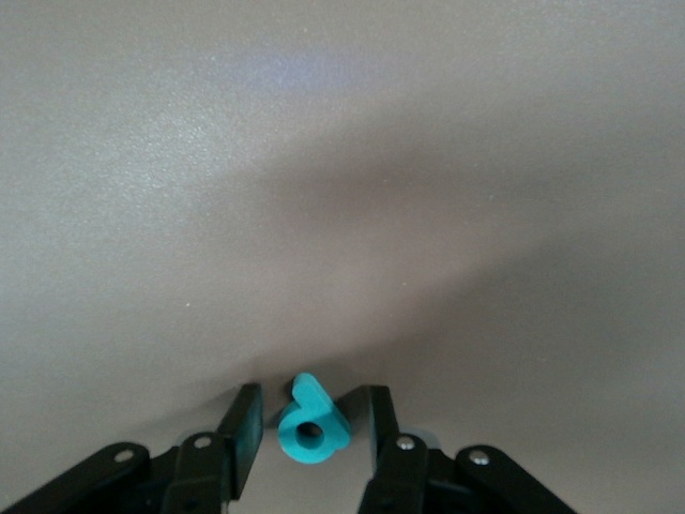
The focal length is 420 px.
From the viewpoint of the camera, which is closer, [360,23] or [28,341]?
[360,23]

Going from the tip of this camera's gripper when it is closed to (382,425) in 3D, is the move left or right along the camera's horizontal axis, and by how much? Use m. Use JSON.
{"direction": "right", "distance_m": 0.022}

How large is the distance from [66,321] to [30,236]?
3.3cm

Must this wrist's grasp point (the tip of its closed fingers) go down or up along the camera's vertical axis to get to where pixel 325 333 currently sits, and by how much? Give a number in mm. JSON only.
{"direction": "up", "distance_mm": 32}

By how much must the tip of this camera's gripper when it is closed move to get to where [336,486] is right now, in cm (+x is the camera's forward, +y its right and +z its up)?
(0.3, 0.7, -3.3)

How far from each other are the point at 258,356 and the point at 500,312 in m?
0.09

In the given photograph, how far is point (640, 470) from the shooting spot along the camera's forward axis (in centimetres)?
16.6

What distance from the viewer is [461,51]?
0.13 m

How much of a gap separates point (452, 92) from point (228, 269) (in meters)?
0.10

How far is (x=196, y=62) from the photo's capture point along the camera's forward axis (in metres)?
0.13

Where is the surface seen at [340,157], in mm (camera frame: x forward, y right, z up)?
(139, -1, 34)

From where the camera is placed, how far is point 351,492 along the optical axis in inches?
6.60

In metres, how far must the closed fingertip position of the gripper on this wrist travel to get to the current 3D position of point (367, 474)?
0.03

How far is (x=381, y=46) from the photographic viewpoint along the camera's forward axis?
0.13 metres

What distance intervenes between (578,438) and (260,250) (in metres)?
0.14

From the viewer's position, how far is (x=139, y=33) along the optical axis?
13.1 centimetres

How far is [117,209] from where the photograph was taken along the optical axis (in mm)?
143

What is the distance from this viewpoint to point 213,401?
15.8 centimetres

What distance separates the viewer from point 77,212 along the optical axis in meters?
0.14

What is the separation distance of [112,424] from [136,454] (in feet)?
0.22

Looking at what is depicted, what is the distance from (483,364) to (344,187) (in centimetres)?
8.4

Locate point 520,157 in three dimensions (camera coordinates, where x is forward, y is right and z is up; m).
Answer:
(0.139, 0.059, 0.034)

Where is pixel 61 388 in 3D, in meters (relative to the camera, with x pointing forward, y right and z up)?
(0.157, -0.109, -0.050)
